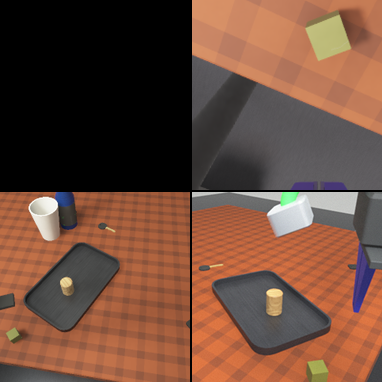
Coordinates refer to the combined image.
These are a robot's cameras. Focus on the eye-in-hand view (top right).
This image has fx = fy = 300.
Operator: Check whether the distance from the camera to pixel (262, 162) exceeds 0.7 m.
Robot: Yes.
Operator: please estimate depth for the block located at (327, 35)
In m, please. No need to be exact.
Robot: 0.18
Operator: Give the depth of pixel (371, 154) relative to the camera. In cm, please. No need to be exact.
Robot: 114
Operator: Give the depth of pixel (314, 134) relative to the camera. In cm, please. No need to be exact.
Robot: 113
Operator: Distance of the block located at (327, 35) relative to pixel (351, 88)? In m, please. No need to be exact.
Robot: 0.05
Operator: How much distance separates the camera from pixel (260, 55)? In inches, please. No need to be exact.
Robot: 8
